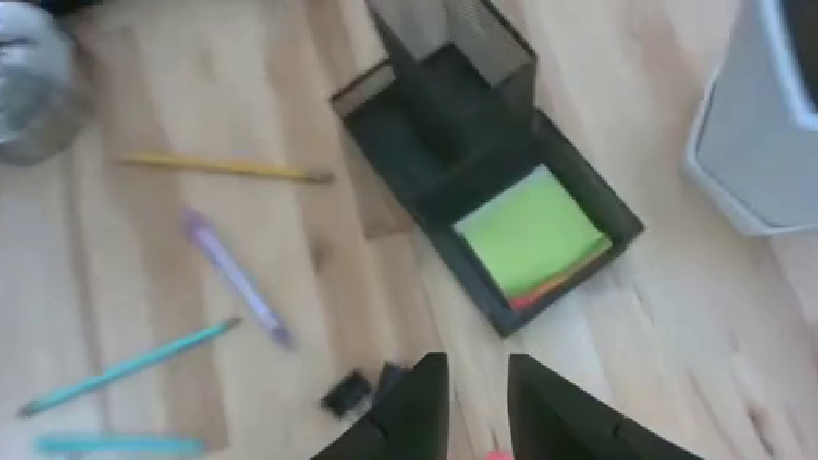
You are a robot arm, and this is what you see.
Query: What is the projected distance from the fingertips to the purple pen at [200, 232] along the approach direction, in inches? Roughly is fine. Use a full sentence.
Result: The forward distance from the fingertips along the approach axis to the purple pen at [200, 232] is 11 in.
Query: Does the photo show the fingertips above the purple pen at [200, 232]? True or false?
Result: False.
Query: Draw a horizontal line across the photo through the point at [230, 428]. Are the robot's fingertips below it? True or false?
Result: False.
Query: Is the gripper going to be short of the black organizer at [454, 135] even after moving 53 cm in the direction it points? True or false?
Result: false
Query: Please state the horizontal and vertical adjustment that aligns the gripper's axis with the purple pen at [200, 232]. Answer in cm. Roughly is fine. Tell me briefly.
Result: Move 19 cm to the left and 4 cm down.
